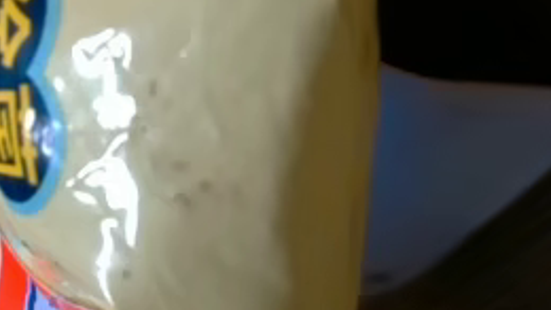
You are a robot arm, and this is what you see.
Prompt: Tell me if pixel (102, 81) is nearer to the camera than 20 centimetres.
Response: yes

Prompt: Looking at this photo, would you say pixel (482, 243) is nearer to the camera than pixel (121, 98)?
Response: no

Prompt: Tell me how far it is between pixel (354, 151) and pixel (18, 96). (Unit: cm)
Response: 4.0 centimetres

Prompt: How much farther off is pixel (507, 105) than pixel (354, 151), in cm?
Response: 5.6 centimetres

Prompt: Measure the straight-line distance from pixel (482, 243) to pixel (458, 283). (Unit: cm)
Response: 1.5 centimetres

Prompt: how far apart pixel (102, 81) and pixel (507, 105)
(Unit: cm)
Response: 8.2 centimetres

Prompt: Which object has the greater depth, pixel (458, 283) or pixel (18, 96)?
Response: pixel (458, 283)

